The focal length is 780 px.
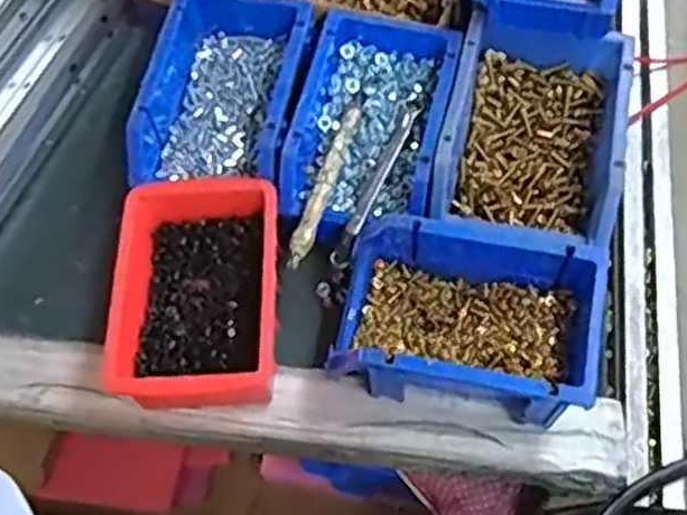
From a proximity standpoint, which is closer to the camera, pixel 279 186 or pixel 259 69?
pixel 279 186

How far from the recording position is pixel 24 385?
519mm

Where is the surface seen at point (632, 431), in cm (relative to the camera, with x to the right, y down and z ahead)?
(19.6, 11.8, 50.9)

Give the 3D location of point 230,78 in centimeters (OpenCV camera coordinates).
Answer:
(-8.4, -13.4, 60.8)

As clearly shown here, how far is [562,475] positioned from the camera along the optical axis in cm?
47.4

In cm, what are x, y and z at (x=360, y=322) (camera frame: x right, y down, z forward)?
(1.1, 4.2, 50.0)

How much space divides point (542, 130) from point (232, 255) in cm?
24.4

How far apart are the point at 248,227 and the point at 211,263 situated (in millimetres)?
35

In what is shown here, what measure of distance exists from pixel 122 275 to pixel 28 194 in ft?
0.446

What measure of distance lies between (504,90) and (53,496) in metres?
0.628

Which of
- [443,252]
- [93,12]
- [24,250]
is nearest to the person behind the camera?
[443,252]

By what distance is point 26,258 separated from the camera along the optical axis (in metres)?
0.571

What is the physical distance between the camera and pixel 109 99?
65.2 cm

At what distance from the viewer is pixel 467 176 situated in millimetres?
547

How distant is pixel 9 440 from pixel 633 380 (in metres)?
0.644

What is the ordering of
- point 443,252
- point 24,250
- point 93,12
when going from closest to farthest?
1. point 443,252
2. point 24,250
3. point 93,12

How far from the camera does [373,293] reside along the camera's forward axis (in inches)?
20.28

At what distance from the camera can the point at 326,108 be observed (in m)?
0.569

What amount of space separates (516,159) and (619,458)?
0.224 metres

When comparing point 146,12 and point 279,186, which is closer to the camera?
point 279,186

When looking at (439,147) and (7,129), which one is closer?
(439,147)

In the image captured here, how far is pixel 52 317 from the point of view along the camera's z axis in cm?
55.6

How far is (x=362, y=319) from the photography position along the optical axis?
0.501 metres
